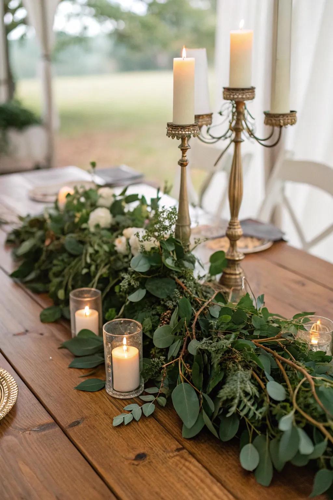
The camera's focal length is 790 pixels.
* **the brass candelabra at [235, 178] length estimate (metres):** 0.4
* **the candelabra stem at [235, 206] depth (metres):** 1.5
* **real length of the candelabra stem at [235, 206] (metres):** 0.4
